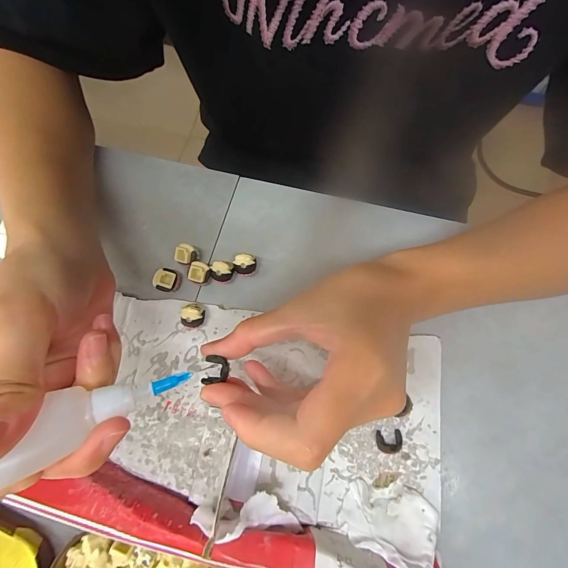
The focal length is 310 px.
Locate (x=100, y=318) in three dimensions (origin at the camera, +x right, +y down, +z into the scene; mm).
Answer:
(-95, 17, 164)

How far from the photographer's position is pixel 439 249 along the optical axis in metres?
0.18

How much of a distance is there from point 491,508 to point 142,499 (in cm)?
20.0

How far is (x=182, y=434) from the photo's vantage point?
0.667 ft

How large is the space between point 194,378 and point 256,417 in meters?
0.10

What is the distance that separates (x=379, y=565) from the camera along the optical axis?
166 millimetres

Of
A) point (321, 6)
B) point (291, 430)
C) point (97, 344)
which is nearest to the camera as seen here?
point (291, 430)

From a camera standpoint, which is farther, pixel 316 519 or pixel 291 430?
pixel 316 519

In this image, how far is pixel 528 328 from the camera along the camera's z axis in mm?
211

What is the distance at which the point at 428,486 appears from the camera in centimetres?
18.7

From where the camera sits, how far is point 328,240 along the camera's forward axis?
0.785ft

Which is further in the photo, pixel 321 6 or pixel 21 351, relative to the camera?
pixel 321 6

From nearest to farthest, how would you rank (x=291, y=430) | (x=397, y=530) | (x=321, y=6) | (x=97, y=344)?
(x=291, y=430) → (x=97, y=344) → (x=397, y=530) → (x=321, y=6)

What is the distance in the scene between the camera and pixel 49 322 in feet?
0.45

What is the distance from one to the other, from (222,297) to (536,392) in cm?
22.0

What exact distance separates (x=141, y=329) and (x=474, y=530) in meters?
0.24

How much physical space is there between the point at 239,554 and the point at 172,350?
118 millimetres

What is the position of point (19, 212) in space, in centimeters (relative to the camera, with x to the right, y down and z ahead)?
(-14.5, -4.0, 17.3)

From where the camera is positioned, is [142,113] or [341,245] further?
[142,113]

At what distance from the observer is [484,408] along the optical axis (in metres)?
0.20

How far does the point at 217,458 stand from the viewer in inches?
7.64

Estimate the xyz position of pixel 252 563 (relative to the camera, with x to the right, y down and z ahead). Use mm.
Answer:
(-15, 137, 159)

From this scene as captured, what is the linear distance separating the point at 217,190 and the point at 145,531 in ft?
0.72
